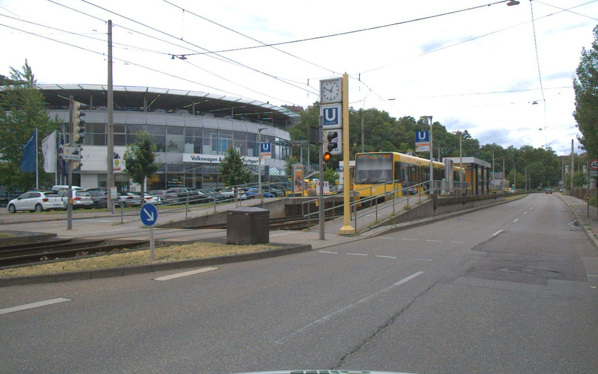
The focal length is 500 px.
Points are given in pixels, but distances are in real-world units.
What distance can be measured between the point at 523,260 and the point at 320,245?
471 centimetres

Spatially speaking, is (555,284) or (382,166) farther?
(382,166)

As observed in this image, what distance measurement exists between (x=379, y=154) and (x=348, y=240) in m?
15.6

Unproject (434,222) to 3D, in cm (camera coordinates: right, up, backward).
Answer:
(575, -165, -2225)

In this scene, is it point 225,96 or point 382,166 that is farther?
point 225,96

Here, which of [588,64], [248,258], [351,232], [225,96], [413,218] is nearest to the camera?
[248,258]

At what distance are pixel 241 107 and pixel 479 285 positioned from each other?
67094 millimetres

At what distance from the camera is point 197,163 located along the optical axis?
63.6m

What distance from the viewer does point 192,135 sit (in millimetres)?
66257

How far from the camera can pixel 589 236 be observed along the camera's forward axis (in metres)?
18.1

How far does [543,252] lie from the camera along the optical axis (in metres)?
12.6

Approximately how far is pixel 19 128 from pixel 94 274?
5046cm

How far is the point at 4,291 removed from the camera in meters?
6.70

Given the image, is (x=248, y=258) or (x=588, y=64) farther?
(x=588, y=64)

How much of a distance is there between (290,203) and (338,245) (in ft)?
54.5

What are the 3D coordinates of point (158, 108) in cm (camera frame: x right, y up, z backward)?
(-1796, 891, -6239)

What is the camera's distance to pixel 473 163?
38146mm

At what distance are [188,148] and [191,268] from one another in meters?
56.6

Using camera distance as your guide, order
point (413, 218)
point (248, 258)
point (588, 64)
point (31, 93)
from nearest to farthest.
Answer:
point (248, 258)
point (413, 218)
point (588, 64)
point (31, 93)

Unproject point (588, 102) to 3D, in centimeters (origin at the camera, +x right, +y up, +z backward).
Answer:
(1600, 434, -2822)

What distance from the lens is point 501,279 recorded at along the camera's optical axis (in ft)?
28.2

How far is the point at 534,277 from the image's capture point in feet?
29.1

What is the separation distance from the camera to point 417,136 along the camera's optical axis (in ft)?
86.1
